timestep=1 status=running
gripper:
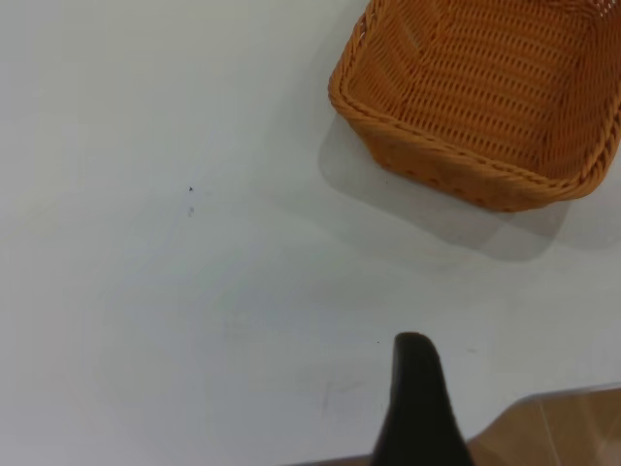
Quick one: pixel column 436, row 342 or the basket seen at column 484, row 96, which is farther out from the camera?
The basket seen at column 484, row 96
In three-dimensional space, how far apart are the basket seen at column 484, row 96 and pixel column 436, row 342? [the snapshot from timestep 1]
Around 21.9 cm
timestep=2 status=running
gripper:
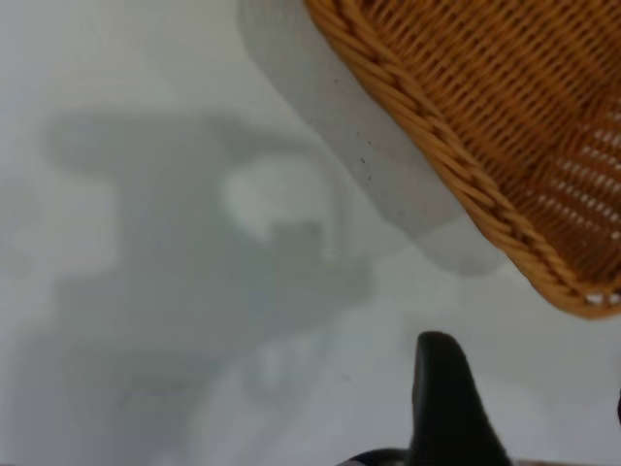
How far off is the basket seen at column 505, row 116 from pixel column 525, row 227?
Around 10.5 cm
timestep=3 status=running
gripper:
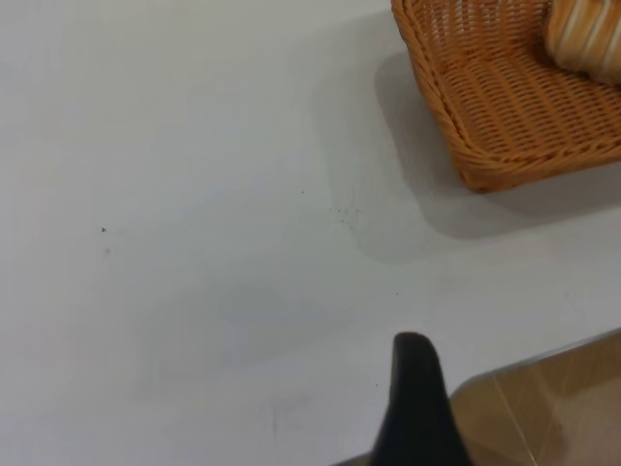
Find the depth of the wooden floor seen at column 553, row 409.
Around 107.1 cm
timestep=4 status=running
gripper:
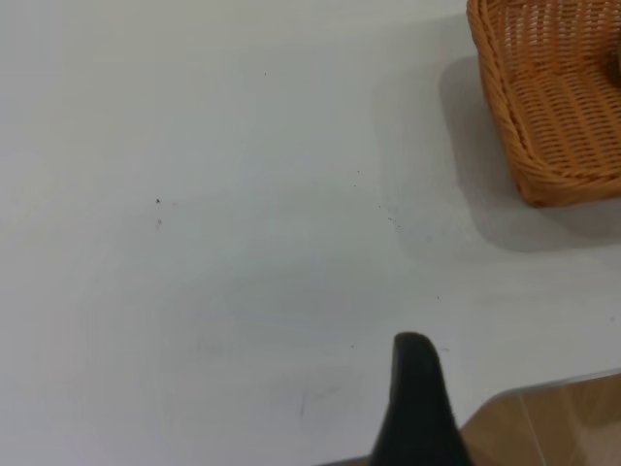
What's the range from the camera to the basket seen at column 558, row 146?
Around 49.2 cm
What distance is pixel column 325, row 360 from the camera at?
Around 42.4 cm
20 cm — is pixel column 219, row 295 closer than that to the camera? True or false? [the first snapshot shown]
False
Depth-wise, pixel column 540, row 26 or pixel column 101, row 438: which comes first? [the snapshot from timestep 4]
Pixel column 101, row 438
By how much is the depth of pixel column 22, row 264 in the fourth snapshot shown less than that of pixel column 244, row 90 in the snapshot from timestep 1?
7.6 cm
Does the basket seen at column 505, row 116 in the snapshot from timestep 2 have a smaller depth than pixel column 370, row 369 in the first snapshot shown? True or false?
True
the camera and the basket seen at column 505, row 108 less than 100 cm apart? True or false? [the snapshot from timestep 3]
True
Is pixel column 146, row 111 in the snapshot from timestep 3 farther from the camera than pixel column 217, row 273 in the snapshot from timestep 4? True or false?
True
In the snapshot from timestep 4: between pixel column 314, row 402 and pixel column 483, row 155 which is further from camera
Pixel column 483, row 155
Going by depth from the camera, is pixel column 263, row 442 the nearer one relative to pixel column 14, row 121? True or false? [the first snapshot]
True
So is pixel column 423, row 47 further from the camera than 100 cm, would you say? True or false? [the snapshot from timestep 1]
False
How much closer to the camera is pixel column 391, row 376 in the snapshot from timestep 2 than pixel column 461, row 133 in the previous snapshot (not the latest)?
8.7 cm
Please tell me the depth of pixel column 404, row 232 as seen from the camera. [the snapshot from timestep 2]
Around 31.3 cm
